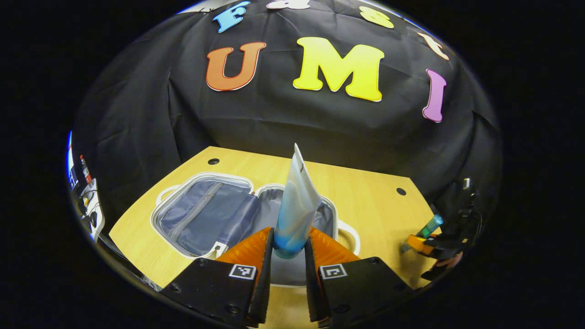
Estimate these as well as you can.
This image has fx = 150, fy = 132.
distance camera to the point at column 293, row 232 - 0.096 m
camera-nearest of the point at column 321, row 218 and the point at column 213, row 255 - The point at column 213, row 255
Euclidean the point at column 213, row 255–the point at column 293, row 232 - 0.205 m
